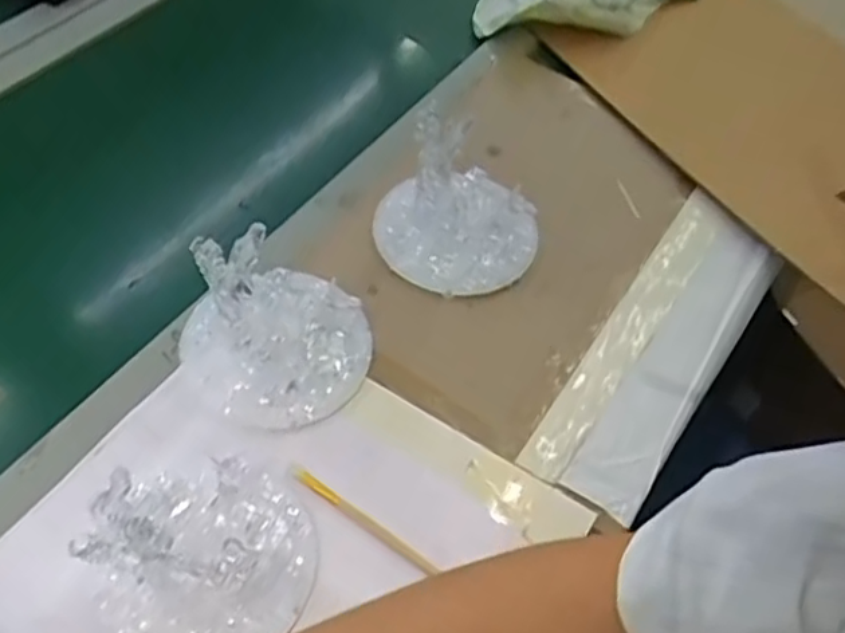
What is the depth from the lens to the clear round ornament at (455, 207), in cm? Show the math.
Opposite edges: (467, 124), (395, 273)
Real size parallel to the image plane ≈ 12.6 cm
Size in the image = sqrt((467 - 395)^2 + (273 - 124)^2) = 165 px
Focal length ≈ 800 px
Depth = focal length * real size / size in the image = 800 * 12.6 / 165 = 61.1 cm
